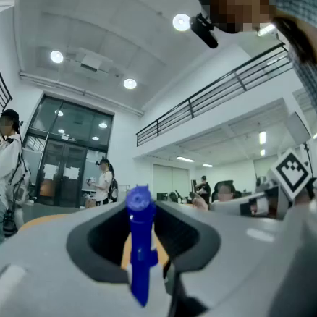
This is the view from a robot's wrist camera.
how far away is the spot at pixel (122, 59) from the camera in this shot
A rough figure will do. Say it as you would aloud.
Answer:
two hundred fifty-five centimetres
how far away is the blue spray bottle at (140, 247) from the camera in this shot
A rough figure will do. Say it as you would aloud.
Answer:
eight centimetres
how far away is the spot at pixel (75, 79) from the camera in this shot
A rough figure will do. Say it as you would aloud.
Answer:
two hundred forty-eight centimetres
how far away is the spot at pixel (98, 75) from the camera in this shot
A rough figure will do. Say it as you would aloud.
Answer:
two hundred fifty-eight centimetres
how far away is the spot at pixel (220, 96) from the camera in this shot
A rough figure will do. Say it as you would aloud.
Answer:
two hundred twenty centimetres
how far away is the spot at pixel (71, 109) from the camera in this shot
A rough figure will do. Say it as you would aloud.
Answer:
two hundred eighty-two centimetres
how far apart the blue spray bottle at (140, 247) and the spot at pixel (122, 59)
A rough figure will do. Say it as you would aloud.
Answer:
four hundred twenty-four centimetres
